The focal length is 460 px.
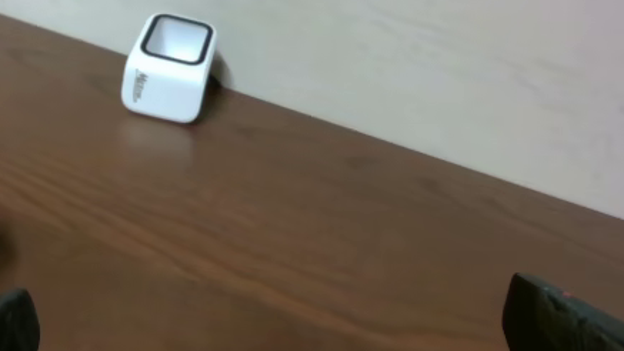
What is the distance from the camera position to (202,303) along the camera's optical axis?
12.03 inches

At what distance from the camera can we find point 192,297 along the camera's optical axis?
308mm

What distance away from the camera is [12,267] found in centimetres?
27.9

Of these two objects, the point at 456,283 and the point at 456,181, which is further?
the point at 456,181

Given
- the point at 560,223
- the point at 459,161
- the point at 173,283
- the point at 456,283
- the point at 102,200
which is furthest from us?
the point at 459,161

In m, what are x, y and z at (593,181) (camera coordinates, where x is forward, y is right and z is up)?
(0.618, 0.349, -0.007)

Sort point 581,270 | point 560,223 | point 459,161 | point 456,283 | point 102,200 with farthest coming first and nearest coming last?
point 459,161 → point 560,223 → point 581,270 → point 456,283 → point 102,200

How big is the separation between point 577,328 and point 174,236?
309 millimetres

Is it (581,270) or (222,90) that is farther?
(222,90)

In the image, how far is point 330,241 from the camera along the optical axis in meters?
0.402

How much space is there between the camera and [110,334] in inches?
10.44

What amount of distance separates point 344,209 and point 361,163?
10.7 centimetres

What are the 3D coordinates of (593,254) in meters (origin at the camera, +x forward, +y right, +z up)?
(0.526, 0.295, -0.083)

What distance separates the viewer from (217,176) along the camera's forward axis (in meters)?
0.436

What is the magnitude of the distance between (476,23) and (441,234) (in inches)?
10.05

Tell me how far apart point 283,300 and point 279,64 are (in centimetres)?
36.0

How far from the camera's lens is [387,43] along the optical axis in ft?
1.875

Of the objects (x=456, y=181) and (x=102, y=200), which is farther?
(x=456, y=181)

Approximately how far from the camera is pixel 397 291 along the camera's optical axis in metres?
0.376

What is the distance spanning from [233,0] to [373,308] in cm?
41.4

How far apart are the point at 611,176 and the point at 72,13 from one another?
2.434 ft

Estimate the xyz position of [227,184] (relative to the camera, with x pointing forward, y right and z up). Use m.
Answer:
(0.429, -0.080, -0.009)

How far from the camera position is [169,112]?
488mm
